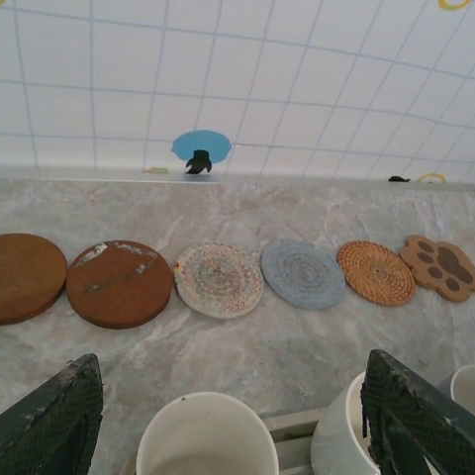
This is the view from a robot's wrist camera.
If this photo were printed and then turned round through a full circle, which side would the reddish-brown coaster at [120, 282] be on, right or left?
Left.
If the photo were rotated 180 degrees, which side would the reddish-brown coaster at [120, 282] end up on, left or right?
Right.
